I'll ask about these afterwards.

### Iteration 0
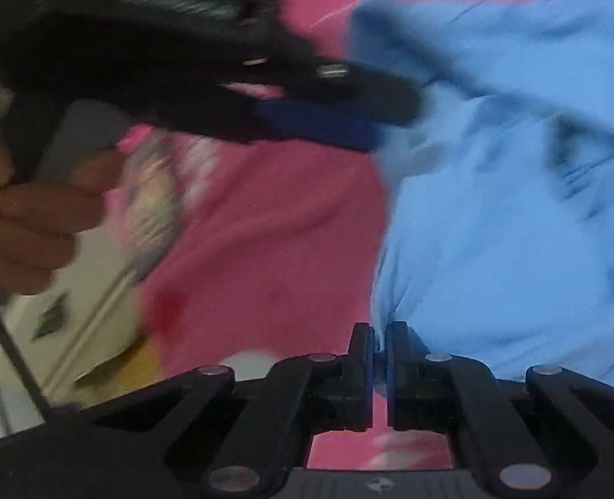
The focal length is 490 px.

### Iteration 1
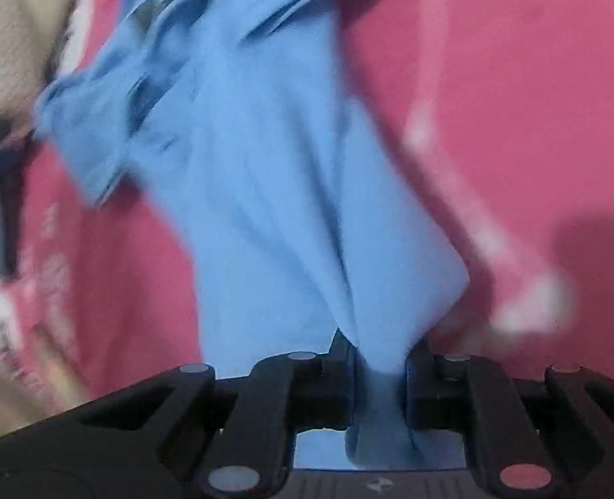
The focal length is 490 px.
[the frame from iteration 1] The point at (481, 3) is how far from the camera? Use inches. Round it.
6

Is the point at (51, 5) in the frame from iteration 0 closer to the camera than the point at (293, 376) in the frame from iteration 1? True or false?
false

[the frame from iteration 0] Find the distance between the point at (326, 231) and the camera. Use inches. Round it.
12

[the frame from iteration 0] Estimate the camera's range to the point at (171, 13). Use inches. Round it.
5

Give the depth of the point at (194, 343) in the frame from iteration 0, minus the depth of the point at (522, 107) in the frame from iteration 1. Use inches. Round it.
8

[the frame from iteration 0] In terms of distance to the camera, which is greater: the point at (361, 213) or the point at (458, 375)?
point at (361, 213)

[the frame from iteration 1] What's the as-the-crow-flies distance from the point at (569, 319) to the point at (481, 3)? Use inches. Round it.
4

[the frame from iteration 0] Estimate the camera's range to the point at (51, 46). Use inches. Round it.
5

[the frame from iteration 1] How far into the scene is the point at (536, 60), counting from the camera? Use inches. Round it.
5

